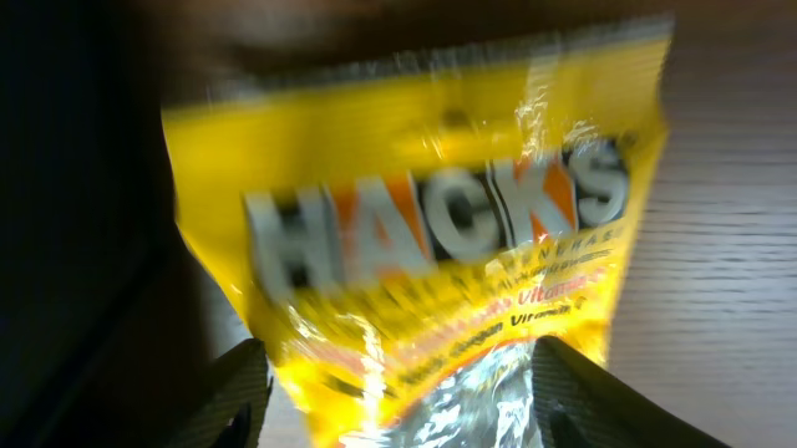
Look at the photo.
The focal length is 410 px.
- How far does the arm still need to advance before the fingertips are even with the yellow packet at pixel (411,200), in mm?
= 8
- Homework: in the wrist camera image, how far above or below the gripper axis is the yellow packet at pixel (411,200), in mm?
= 40 up
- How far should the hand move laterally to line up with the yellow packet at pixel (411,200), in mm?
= 4 right
